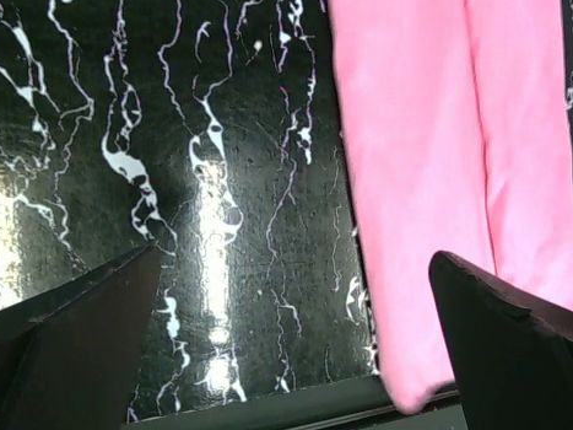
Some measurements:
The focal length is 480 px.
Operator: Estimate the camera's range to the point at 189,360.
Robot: 0.340 m.
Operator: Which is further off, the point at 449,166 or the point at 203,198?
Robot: The point at 449,166.
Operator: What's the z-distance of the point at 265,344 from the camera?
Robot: 0.359 m.
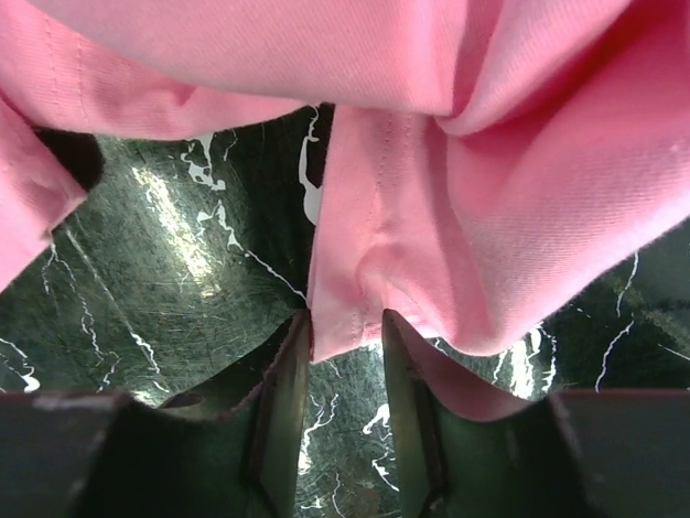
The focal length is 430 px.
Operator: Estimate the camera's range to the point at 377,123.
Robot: 0.117 m.
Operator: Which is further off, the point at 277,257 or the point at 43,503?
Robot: The point at 277,257.
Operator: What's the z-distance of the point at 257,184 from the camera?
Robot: 0.126 m.
